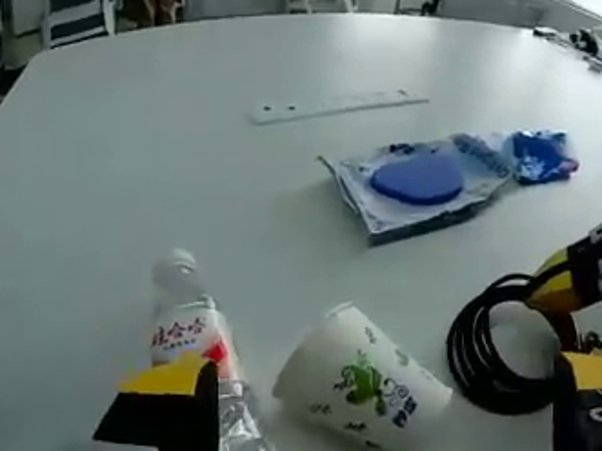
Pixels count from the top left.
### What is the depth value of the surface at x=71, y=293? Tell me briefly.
Around 27.8 centimetres.

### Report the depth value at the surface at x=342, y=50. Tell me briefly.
I'd say 74.1 centimetres.

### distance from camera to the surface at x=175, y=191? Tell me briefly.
That's 37.7 centimetres.

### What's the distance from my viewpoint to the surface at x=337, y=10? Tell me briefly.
Depth: 253.3 centimetres.

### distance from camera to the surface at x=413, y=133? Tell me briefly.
Estimated at 48.6 centimetres.

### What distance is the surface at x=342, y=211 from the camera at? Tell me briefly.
Roughly 36.4 centimetres from the viewpoint.

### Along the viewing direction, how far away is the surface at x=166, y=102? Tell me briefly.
I'd estimate 52.3 centimetres.

